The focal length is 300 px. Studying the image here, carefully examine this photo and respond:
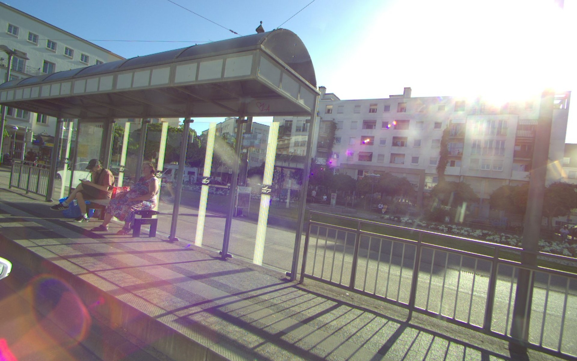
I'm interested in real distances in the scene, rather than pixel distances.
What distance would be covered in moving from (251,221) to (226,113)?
282 inches

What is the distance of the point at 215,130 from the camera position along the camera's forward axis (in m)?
5.12

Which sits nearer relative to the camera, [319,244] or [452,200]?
[319,244]

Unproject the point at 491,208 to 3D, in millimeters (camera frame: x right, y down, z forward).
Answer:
(30680, 2881, 45140)

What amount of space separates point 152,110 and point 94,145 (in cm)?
204

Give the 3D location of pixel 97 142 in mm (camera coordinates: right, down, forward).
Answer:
(-4482, -1040, 6915)

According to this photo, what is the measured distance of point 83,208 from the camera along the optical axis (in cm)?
583

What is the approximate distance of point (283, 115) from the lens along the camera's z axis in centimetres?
430

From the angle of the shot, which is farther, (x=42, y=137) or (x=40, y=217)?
(x=42, y=137)

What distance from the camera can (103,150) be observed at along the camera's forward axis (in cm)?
670

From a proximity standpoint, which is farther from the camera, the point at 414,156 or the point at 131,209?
the point at 414,156

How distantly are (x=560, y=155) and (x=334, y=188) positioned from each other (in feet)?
100

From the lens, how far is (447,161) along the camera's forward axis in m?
51.1

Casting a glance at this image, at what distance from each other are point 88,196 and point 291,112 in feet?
14.5

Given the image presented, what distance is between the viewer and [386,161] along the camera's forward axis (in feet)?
168

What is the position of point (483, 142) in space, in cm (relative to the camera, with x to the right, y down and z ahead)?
(2851, -656, 4361)

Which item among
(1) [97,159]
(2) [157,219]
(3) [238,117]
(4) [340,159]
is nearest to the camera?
(3) [238,117]

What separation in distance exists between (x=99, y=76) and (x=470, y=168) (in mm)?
49606

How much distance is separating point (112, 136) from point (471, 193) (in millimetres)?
43048

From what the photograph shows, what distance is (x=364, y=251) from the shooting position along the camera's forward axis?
8.52 m

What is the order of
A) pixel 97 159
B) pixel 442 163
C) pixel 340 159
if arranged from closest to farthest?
pixel 97 159 → pixel 442 163 → pixel 340 159

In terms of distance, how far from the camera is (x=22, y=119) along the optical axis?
123 feet

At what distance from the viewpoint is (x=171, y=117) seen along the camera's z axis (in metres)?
5.62
